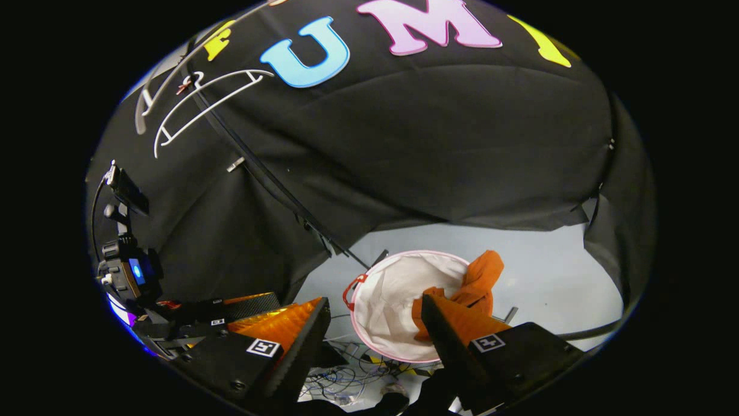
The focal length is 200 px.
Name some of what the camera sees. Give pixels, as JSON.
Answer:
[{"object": "bare white hanger", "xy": [198, 108]}, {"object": "pale floor", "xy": [545, 283]}]

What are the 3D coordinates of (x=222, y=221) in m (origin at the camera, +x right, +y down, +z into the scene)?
(-0.756, 0.069, 0.781)

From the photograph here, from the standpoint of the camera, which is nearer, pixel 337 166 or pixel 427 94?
pixel 427 94

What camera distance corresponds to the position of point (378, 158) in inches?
27.85

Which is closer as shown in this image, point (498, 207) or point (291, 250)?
point (498, 207)

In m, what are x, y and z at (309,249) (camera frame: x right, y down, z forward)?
(-0.386, 0.298, 1.168)

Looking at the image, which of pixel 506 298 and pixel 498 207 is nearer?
pixel 506 298

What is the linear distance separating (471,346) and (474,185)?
731mm

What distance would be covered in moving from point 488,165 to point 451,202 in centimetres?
26.5

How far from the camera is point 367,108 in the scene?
1.779 ft

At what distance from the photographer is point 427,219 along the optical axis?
105.4 centimetres

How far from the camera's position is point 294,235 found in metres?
1.06

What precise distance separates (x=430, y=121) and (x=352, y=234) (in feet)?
2.81

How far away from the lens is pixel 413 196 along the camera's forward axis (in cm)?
82.7

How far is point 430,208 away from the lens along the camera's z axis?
861 millimetres

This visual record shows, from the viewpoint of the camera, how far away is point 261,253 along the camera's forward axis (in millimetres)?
1002

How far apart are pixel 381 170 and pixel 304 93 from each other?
1.490 feet

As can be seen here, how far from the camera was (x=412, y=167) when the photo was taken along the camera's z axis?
699mm
